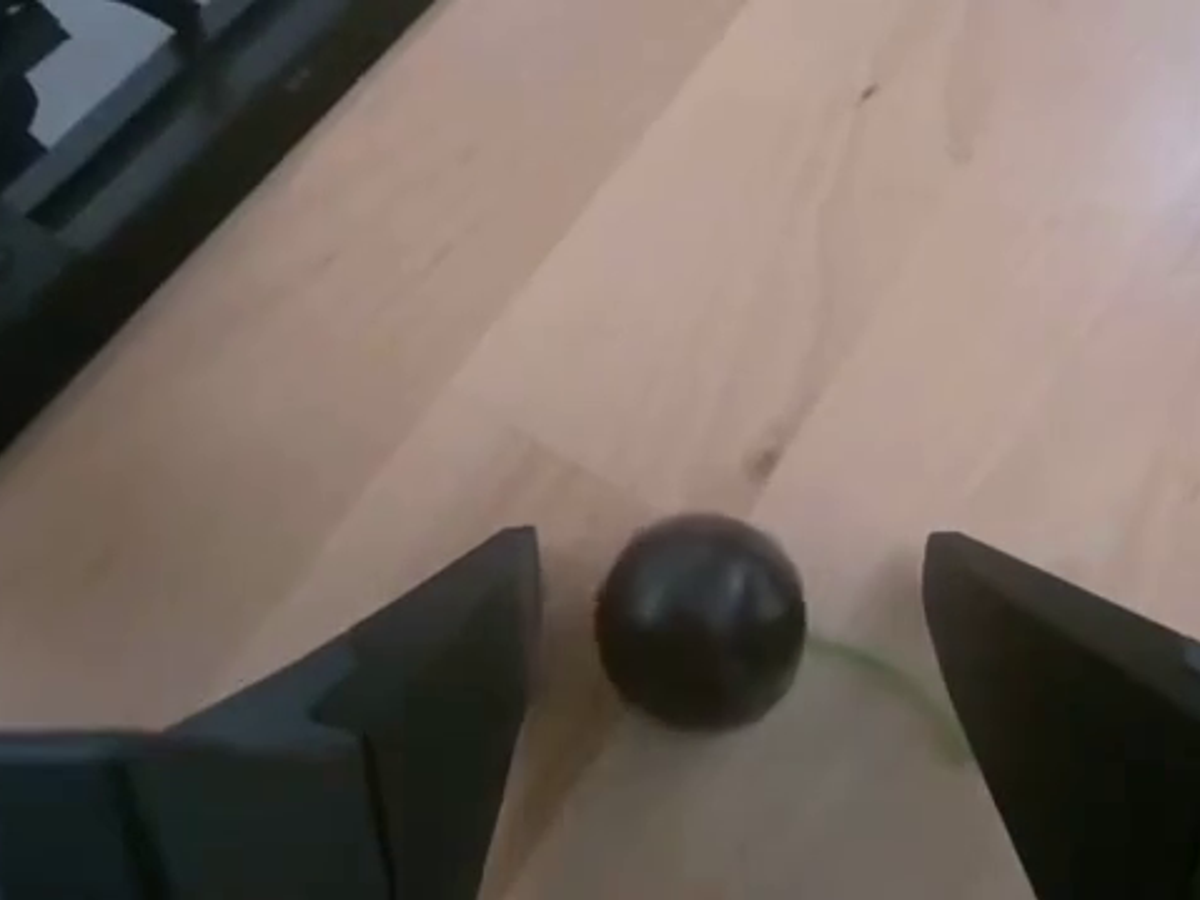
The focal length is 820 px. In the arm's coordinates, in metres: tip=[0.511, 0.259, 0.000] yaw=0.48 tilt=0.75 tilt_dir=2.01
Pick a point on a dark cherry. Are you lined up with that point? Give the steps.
Dark cherry: pixel (702, 600)
Where the gripper would land if lowered vertically: (720, 585)
Offset right in the image ≈ -0.004 m
Offset up in the image ≈ -0.005 m
Image right, in the arm's axes = (cos(yaw), sin(yaw)) = (cos(0.48), sin(0.48)) = (0.887, 0.462)
Image up, in the arm's axes = (-sin(yaw), cos(yaw)) = (-0.462, 0.887)
Move = offset right * image right + offset up * image up = -0.004 * (0.887, 0.462) + (-0.005) * (-0.462, 0.887) = (-0.001, -0.006) m
New position = tip + move = (0.511, 0.259) + (-0.001, -0.006) = (0.510, 0.253) m
Distance to move = sqrt((-0.001)^2 + (-0.006)^2) = 0.006 m
Lined up (within 0.02 m)? 0.006 < 0.02, so yes
